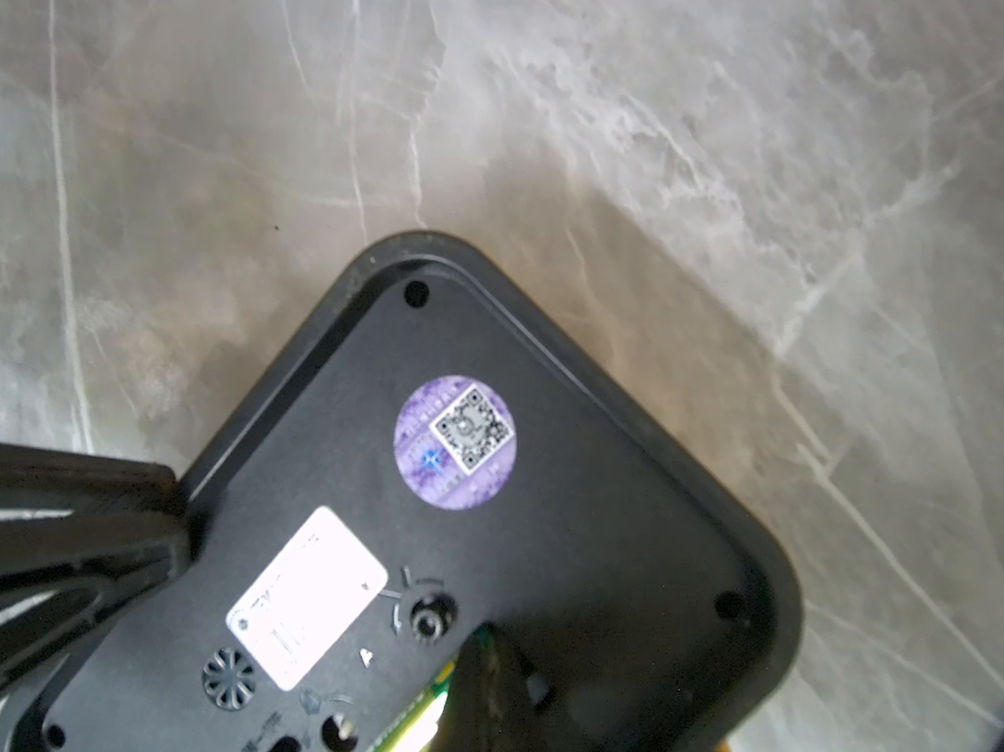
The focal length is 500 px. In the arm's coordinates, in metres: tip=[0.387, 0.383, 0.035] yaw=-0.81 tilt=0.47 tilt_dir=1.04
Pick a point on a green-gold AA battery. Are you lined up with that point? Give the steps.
Green-gold AA battery: pixel (398, 749)
Going straight down, the gripper lands at: (502, 593)
Gap right in the image ≈ -0.017 m
Gap up in the image ≈ -0.017 m
Image right, in the arm's axes = (cos(yaw), sin(yaw)) = (cos(-0.81), sin(-0.81)) = (0.689, -0.724)
Image up, in the arm's axes = (-sin(yaw), cos(yaw)) = (0.724, 0.689)
Move = gap right * image right + gap up * image up = -0.017 * (0.689, -0.724) + (-0.017) * (0.724, 0.689) = (-0.024, 0.001) m
Goal = tip + move = (0.387, 0.383) + (-0.024, 0.001) = (0.363, 0.384) m
Length of the move = sqrt((-0.024)^2 + 0.001^2) = 0.024 m
Lined up (within 0.02 m)? 0.024 >= 0.02, so no
